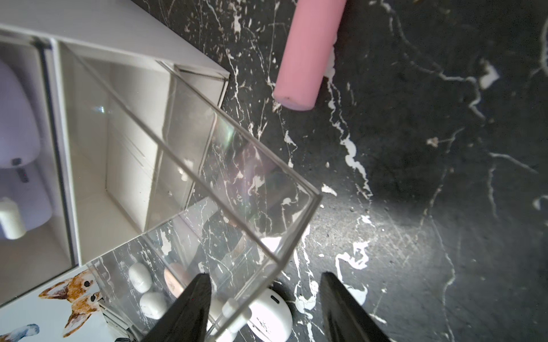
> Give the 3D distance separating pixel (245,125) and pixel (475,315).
18.0 cm.
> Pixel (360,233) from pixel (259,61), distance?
13.1 cm.
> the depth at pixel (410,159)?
10.5 cm.
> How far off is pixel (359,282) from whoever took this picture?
13.8 cm.
